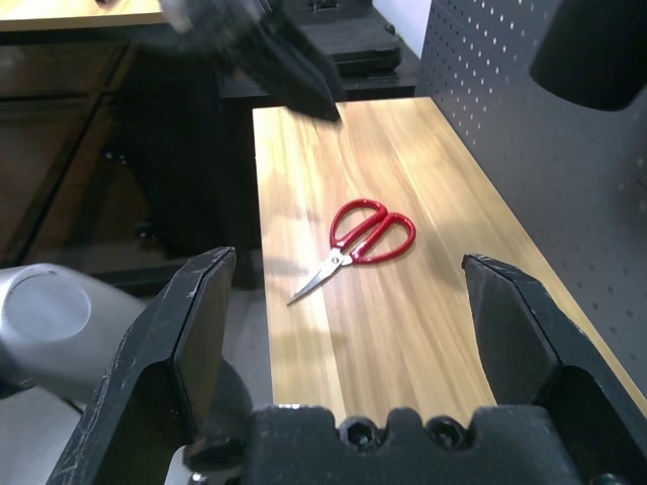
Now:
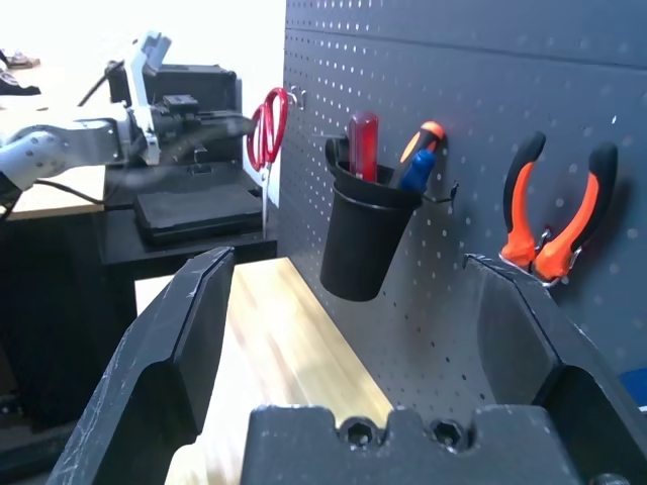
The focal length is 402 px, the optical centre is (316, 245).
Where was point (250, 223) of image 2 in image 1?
[379, 64]
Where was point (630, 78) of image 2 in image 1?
out of view
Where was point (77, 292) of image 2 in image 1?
[195, 126]
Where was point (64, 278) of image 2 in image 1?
[182, 110]
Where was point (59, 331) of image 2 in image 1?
[180, 167]
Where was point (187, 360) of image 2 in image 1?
on the gripper
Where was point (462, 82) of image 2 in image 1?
out of view
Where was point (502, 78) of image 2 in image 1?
out of view
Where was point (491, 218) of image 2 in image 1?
out of view
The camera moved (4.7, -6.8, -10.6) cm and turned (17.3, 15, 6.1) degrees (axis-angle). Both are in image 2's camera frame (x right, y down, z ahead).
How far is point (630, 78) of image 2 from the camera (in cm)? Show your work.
Match in image 1: out of view, so can't triangulate
Depth: about 22.5 cm
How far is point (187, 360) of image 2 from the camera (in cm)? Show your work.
Match in image 1: it moves with the camera, so can't triangulate
Depth: about 8.3 cm
